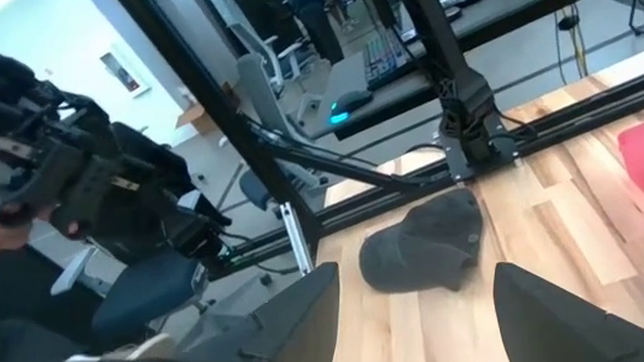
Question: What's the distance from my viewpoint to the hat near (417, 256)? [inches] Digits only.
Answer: 23.6

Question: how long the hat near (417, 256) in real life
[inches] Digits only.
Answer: 7.6

